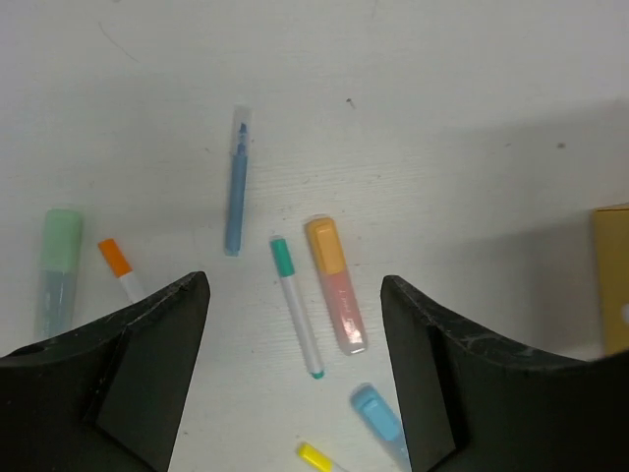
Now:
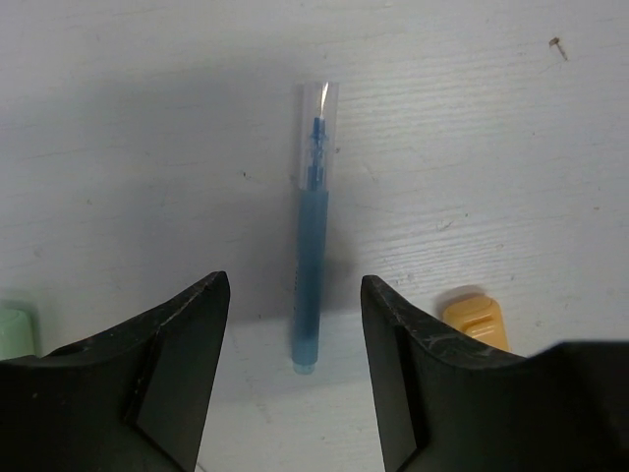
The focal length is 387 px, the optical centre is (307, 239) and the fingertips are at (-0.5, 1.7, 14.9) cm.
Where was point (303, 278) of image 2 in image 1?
[233, 200]
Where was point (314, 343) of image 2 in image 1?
[239, 237]
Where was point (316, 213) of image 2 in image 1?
[241, 166]
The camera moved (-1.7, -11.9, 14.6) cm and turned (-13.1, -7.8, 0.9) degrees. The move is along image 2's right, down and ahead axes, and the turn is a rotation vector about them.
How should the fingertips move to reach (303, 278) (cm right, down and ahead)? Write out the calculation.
In image 1: (233, 200)
Lens distortion: small
With the camera's turn undone = (233, 200) rotated by (13.1, 7.8, -0.9) degrees = (283, 109)
Shift in y = 109 − 278 = -169 px
Pixels from centre = 109 − 239 = -130 px
Depth = (focal length × move down − pixels from centre × move ahead) ÷ shift = (387 × (-11.9) − (-130) × 14.6) ÷ (-169) = (-4605.3 − (-1898)) ÷ (-169) = -2707.3 ÷ (-169) = 16.0 cm
Right of the camera = (x − centre x) × depth ÷ focal length = (303 − 307) × 16.0 ÷ 387 = -0.2 cm
Down from the camera = (y − centre y) × depth ÷ focal length = (278 − 239) × 16.0 ÷ 387 = 1.6 cm
Offset = (right, down, depth) − fingertips = (-0.2, 1.6, 16.0) − (-0.5, 1.7, 14.9) = (0.3, -0.1, 1.1) cm
Would closing now pinch that exact spot? maybe
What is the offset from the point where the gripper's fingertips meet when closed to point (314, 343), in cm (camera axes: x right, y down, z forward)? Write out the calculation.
In image 1: (239, 237)
Lens distortion: small
With the camera's turn undone = (239, 237) rotated by (13.1, 7.8, -0.9) degrees = (291, 148)
Shift in y = 148 − 343 = -195 px
Pixels from centre = 148 − 239 = -91 px
Depth = (focal length × move down − pixels from centre × move ahead) ÷ shift = (387 × (-11.9) − (-91) × 14.6) ÷ (-195) = (-4605.3 − (-1328.6)) ÷ (-195) = -3276.7 ÷ (-195) = 16.8 cm
Right of the camera = (x − centre x) × depth ÷ focal length = (314 − 307) × 16.8 ÷ 387 = 0.3 cm
Down from the camera = (y − centre y) × depth ÷ focal length = (343 − 239) × 16.8 ÷ 387 = 4.5 cm
Offset = (right, down, depth) − fingertips = (0.3, 4.5, 16.8) − (-0.5, 1.7, 14.9) = (0.8, 2.8, 1.9) cm
Would closing now pinch that exact spot? no
